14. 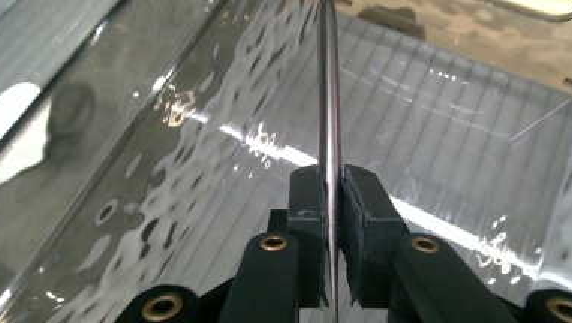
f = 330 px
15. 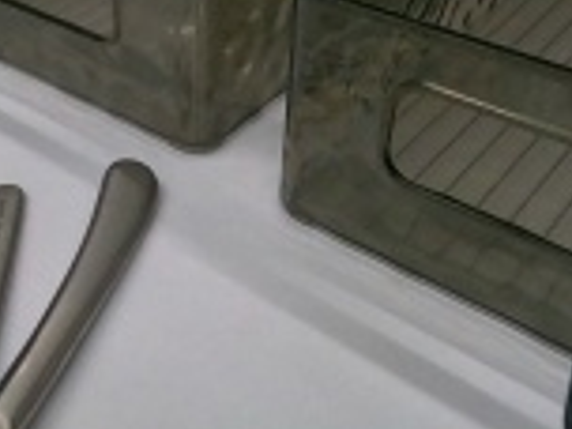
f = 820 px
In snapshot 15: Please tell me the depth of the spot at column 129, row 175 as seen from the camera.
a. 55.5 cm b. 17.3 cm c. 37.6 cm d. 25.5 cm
d
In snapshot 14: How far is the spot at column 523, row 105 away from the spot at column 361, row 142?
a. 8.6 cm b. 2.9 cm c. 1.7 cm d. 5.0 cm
a
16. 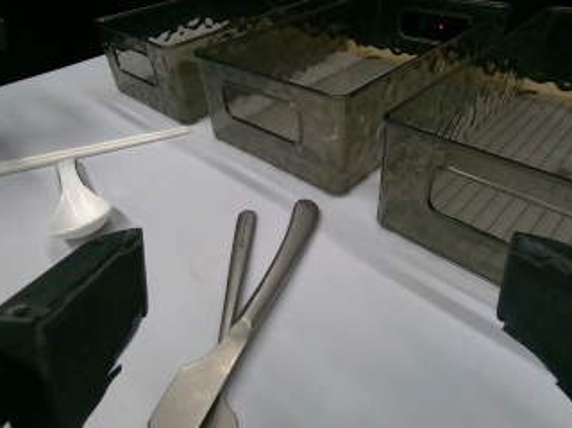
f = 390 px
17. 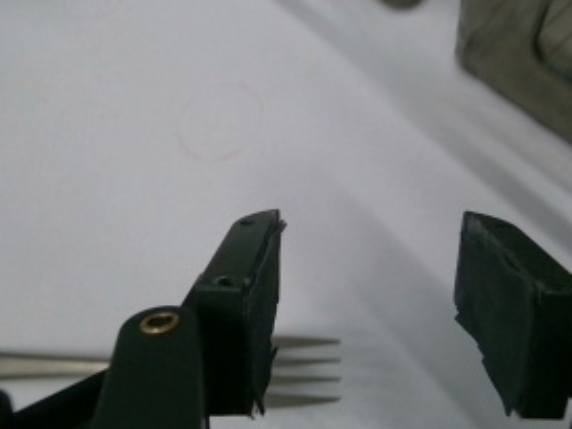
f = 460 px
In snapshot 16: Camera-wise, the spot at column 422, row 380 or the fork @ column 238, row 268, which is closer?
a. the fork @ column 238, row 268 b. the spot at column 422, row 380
b
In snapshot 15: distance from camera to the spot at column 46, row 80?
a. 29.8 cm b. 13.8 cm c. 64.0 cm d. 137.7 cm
a
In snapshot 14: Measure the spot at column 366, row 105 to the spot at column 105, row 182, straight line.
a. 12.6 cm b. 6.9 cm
a
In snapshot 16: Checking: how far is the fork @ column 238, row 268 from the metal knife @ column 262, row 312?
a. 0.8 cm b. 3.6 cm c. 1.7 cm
b
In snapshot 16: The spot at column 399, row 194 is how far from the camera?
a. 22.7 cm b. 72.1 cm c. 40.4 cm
a
